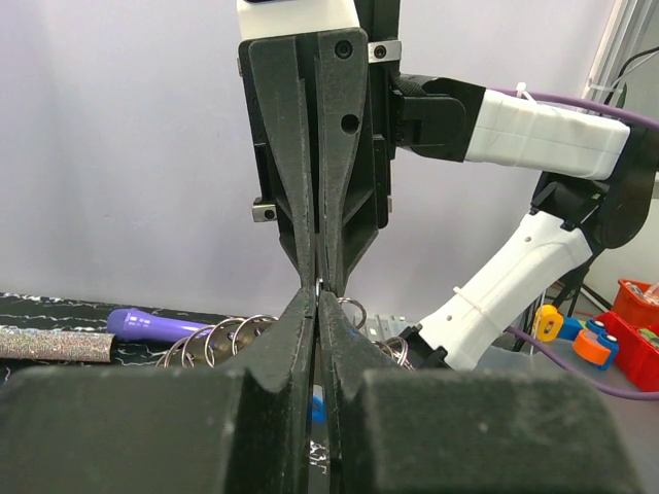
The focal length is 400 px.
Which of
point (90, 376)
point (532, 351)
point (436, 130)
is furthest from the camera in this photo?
point (532, 351)

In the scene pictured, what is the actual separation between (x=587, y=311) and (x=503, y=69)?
2521 mm

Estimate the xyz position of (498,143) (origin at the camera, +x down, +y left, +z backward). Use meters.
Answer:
(-0.087, -0.144, -0.326)

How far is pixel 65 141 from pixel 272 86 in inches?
22.81

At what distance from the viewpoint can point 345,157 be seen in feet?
0.564

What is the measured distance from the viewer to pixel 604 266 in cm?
244.5

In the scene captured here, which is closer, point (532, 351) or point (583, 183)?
point (583, 183)

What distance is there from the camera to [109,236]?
68.0cm

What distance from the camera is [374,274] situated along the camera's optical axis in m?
0.729

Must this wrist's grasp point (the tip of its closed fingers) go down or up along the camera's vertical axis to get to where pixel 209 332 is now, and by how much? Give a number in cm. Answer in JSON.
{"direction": "down", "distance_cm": 10.5}

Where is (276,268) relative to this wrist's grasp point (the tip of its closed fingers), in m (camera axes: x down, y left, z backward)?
(0.013, 0.077, -0.554)

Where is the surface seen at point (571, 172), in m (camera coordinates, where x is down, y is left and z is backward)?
(-0.073, -0.234, -0.374)

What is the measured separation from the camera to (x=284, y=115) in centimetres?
17.9

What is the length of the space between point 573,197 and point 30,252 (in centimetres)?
82.0

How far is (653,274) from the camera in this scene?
223.0 cm

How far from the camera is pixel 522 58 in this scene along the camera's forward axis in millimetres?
585

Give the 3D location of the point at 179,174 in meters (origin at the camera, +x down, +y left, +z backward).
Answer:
(-0.120, 0.224, -0.634)

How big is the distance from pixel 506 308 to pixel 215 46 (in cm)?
50.6

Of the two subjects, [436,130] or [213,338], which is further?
[213,338]

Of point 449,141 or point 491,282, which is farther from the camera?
point 491,282

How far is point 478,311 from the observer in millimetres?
431

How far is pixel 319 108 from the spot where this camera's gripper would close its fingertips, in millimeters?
86

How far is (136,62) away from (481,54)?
0.497 metres

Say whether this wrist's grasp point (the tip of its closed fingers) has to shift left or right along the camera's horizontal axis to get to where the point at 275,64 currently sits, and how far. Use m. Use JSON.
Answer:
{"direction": "left", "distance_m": 0.019}

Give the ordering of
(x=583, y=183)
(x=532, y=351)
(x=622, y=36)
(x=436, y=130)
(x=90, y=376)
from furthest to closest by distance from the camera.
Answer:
(x=532, y=351), (x=622, y=36), (x=583, y=183), (x=436, y=130), (x=90, y=376)

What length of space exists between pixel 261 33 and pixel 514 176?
1.929 ft

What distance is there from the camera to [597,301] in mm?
2491
